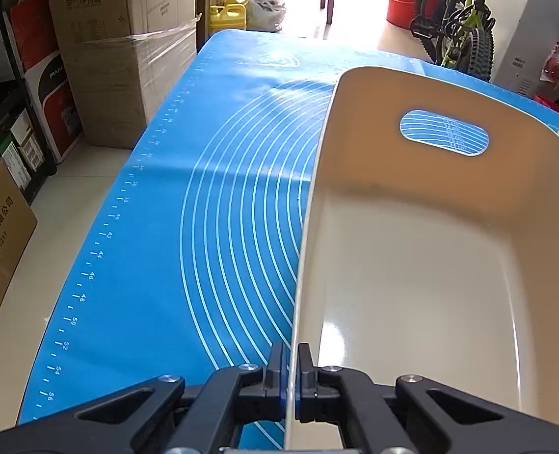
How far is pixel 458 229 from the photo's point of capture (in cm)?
30.3

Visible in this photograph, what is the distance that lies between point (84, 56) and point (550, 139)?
3.161ft

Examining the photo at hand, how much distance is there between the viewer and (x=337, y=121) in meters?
0.266

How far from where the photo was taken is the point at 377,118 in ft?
0.897

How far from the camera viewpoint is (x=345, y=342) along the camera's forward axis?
233 mm

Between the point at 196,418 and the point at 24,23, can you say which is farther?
the point at 24,23

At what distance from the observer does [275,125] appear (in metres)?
0.379

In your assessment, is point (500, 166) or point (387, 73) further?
point (500, 166)

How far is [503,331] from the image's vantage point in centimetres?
24.2

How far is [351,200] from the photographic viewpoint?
312 mm

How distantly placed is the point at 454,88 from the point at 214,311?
0.245m

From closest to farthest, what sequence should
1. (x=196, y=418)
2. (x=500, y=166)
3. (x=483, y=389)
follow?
(x=196, y=418), (x=483, y=389), (x=500, y=166)

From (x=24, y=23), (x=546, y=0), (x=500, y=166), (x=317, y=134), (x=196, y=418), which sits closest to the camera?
(x=196, y=418)

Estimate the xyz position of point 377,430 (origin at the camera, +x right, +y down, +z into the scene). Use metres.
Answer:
(0.019, 0.040, 0.063)

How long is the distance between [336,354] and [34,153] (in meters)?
0.989

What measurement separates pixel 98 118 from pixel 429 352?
1.023 m

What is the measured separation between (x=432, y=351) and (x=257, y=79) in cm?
36.9

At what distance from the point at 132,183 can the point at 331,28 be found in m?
1.757

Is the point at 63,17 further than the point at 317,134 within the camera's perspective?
Yes

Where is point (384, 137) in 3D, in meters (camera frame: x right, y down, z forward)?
(0.084, -0.074, 0.285)

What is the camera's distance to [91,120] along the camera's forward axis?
93.9 centimetres

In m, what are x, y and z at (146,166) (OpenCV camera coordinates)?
(-0.127, -0.060, 0.330)

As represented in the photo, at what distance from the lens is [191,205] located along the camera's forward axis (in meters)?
0.303
